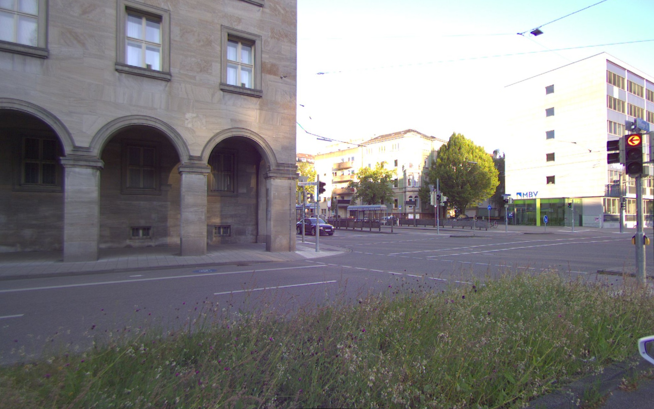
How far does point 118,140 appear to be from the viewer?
48.6ft

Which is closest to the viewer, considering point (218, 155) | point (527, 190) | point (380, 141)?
point (218, 155)

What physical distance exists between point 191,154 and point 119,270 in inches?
192

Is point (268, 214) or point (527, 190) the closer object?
point (268, 214)

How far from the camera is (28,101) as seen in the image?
10703 mm

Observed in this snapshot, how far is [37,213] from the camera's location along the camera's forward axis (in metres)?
13.4

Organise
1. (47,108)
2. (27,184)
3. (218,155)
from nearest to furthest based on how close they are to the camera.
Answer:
(47,108) < (27,184) < (218,155)

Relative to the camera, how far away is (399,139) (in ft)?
213

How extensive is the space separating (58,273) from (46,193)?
586 centimetres

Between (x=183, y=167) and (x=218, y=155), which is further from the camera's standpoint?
(x=218, y=155)

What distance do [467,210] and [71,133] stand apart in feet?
244

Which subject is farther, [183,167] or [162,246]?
[162,246]

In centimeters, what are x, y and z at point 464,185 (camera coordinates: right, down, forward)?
(2169, -336, 5405)

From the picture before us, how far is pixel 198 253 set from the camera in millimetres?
13094

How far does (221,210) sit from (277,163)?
4348 millimetres

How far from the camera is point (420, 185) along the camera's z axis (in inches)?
2290

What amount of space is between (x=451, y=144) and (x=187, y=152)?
171 ft

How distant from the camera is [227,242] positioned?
54.5 ft

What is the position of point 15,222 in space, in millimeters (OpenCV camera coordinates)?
(-12274, 575, 13101)

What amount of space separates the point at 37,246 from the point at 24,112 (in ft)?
17.5

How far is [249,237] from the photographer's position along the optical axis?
1775 cm

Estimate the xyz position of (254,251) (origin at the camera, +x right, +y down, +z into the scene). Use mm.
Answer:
(-3173, 1794, 14247)

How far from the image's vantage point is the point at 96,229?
39.6 feet
